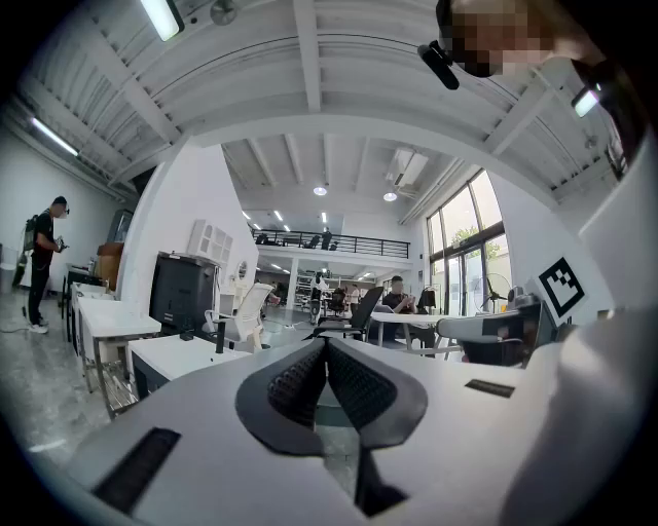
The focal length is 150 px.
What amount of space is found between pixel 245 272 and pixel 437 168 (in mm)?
7006

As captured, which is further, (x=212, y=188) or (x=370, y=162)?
(x=370, y=162)

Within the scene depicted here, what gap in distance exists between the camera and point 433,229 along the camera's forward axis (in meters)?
5.458

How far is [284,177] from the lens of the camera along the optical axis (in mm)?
6632

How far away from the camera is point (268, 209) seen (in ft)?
22.585

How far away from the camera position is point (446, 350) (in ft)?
3.639

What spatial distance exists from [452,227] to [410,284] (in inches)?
110.81

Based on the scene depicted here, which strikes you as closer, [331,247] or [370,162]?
[370,162]

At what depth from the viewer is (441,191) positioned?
434.5 centimetres

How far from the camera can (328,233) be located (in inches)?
278.70

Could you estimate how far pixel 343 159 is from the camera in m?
5.337

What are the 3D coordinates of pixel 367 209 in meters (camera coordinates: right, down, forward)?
(1.882, -2.502, 6.752)

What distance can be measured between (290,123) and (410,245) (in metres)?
6.739

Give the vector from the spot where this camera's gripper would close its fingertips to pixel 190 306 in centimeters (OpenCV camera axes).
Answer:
(-127.2, 34.9, 104.2)

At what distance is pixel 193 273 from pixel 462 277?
5880mm

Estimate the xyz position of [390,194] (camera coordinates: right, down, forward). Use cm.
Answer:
(245.5, -266.2, 544.5)

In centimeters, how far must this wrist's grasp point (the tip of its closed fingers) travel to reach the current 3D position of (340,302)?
570.8

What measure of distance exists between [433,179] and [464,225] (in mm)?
1910

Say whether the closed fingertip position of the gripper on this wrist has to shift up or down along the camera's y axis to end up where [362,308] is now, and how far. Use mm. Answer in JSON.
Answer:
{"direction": "down", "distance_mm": 349}

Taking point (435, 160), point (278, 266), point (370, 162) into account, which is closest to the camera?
point (435, 160)

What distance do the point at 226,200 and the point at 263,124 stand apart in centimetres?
257.4

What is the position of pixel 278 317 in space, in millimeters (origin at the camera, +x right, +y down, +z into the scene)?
(-1414, 1599, 4315)

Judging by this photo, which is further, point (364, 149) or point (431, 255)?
point (431, 255)

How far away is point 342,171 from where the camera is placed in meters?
5.834

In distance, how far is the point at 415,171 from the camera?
14.646 ft

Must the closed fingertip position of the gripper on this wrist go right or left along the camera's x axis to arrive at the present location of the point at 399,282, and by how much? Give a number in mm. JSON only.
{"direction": "right", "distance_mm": 1091}

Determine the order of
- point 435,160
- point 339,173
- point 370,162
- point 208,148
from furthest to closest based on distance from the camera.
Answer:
1. point 339,173
2. point 370,162
3. point 435,160
4. point 208,148
